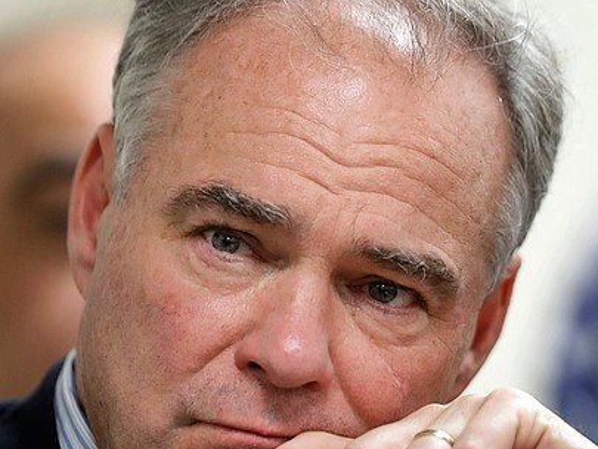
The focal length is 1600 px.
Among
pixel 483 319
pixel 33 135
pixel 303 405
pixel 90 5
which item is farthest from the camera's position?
pixel 90 5

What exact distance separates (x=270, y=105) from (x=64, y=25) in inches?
90.4

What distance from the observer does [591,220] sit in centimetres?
498

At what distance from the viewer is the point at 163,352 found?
2225 mm

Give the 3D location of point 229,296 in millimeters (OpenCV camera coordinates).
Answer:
(-96, 99, 2219)

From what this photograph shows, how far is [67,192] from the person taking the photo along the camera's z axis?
12.6ft

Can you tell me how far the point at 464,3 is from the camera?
2501 millimetres

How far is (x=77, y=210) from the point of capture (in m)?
2.63

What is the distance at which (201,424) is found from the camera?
7.16 ft

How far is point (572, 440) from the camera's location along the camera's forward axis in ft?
6.94

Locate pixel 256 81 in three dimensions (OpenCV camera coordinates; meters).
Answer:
(-0.06, -0.21, 2.35)

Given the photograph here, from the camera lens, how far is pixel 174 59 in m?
2.46

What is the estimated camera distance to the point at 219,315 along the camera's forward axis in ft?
7.24

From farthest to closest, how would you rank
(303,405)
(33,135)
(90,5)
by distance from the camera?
(90,5), (33,135), (303,405)

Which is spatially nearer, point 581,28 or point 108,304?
point 108,304

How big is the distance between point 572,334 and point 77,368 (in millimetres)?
2145

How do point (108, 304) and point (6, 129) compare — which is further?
point (6, 129)

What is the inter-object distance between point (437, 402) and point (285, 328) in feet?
1.31

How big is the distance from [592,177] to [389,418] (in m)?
3.61

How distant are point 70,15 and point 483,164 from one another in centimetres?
251

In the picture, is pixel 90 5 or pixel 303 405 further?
pixel 90 5

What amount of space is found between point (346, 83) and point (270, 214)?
24 centimetres

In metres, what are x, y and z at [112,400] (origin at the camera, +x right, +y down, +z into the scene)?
(-0.26, 0.25, 2.30)
